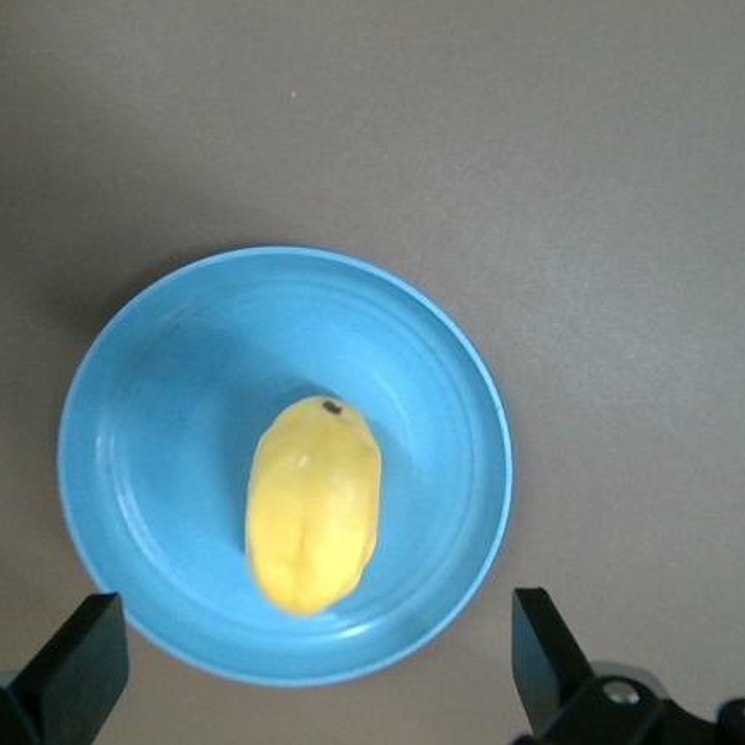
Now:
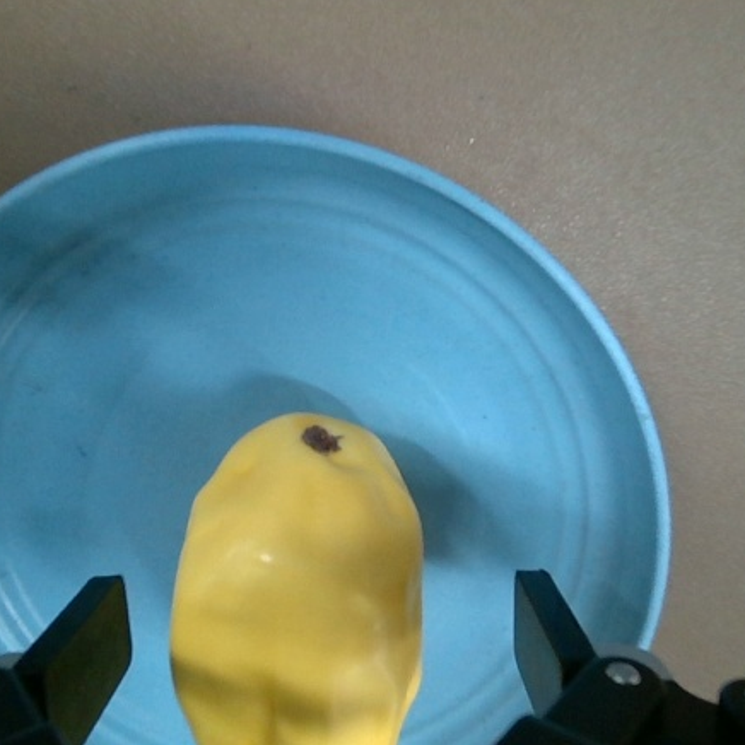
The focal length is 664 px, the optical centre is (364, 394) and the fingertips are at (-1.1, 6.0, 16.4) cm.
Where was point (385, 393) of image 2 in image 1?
[361, 393]
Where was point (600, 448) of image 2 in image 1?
[480, 429]
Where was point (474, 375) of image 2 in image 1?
[413, 385]
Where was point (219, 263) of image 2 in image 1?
[273, 316]
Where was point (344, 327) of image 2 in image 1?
[341, 354]
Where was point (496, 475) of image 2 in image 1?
[423, 443]
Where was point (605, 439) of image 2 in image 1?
[482, 424]
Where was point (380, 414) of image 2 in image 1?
[358, 404]
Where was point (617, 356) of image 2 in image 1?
[487, 379]
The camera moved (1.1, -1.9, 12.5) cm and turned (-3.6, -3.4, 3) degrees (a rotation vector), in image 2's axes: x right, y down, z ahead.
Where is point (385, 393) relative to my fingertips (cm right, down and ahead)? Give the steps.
Same point in image 1: (361, 393)
Lens distortion: small
Without the rotation = (361, 393) rotated by (3.6, 3.4, -3) degrees = (399, 350)
Disparity in y = 350 - 393 = -43 px
Pixels from centre = 350 - 394 = -44 px
Depth = (focal length * move down - pixels from centre * move ahead) / disparity = (664 * (-1.9) - (-44) * 12.5) / (-43) = (-1261.6 - (-550)) / (-43) = -711.6 / (-43) = 16.5 cm
Right of the camera = (x - centre x) * depth / focal length = (385 - 364) * 16.5 / 664 = 0.5 cm
Down from the camera = (y - centre y) * depth / focal length = (393 - 394) * 16.5 / 664 = 0.0 cm
Offset = (right, down, depth) - fingertips = (0.5, 0.0, 16.5) - (-1.1, 6.0, 16.4) = (1.6, -6.0, 0.1) cm
Between the fingers? no
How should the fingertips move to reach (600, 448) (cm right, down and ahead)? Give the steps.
Same point in image 1: (480, 429)
Lens distortion: small
Without the rotation = (480, 429) rotated by (3.6, 3.4, -3) degrees = (522, 380)
Disparity in x = 522 - 600 = -78 px
Pixels from centre = 522 - 364 = 158 px
Depth = (focal length * move right - pixels from centre * move ahead) / disparity = (664 * 1.1 - 158 * 12.5) / (-78) = (730.4 - 1975) / (-78) = -1244.6 / (-78) = 16.0 cm
Right of the camera = (x - centre x) * depth / focal length = (600 - 364) * 16.0 / 664 = 5.7 cm
Down from the camera = (y - centre y) * depth / focal length = (448 - 394) * 16.0 / 664 = 1.3 cm
Offset = (right, down, depth) - fingertips = (5.7, 1.3, 16.0) - (-1.1, 6.0, 16.4) = (6.8, -4.7, -0.4) cm
Between the fingers? no
